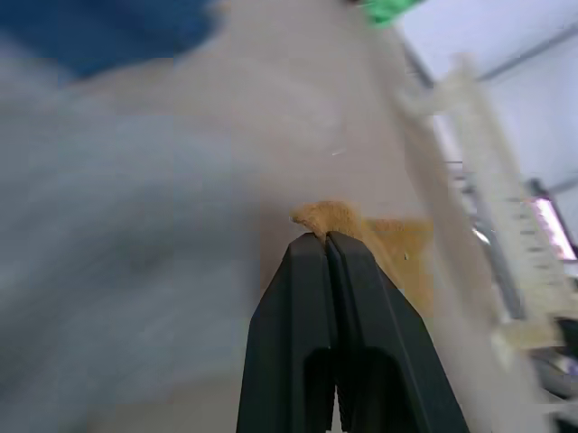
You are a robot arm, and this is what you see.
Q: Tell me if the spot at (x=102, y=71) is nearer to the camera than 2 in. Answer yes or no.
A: no
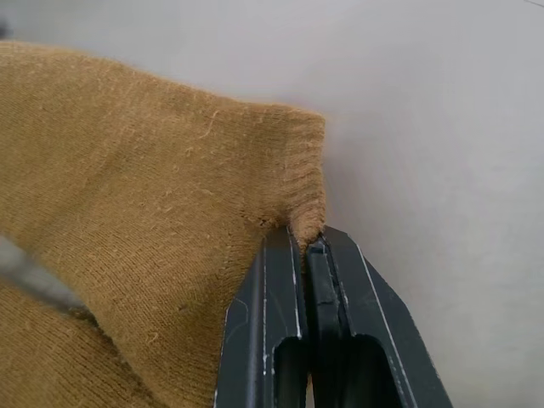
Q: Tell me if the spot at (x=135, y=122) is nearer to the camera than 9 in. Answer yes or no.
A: yes
